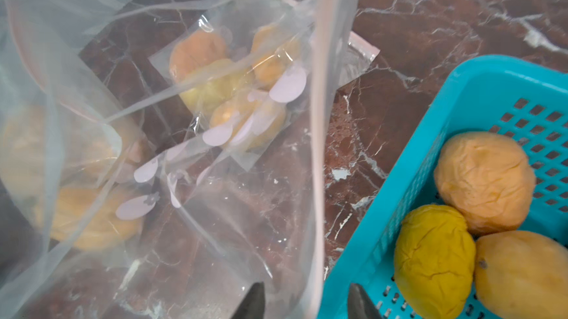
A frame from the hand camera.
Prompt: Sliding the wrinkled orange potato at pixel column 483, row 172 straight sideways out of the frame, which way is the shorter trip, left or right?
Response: right

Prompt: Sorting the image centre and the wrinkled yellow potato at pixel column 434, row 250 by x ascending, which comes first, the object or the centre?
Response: the centre

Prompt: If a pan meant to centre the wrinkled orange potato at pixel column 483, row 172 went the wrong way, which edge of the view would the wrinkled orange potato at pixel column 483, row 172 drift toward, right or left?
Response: right

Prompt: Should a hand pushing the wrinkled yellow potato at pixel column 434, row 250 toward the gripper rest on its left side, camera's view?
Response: no

